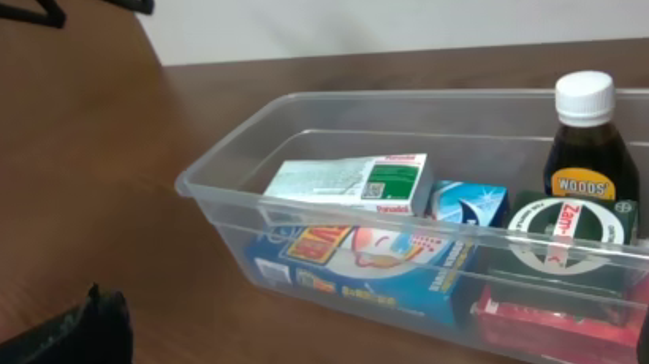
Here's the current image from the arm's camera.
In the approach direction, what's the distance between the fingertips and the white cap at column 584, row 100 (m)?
Around 0.186 metres.
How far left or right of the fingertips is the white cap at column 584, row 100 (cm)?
10.4 centimetres to the right.
